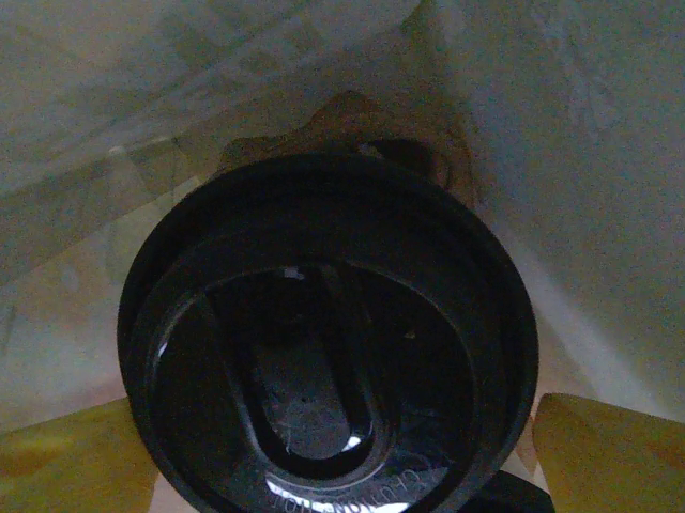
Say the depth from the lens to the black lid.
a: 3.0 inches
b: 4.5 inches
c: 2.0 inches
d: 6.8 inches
a: 3.0 inches

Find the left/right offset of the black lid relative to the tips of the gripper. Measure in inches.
left 0.2 inches

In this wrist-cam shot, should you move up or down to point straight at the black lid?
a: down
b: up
b: up

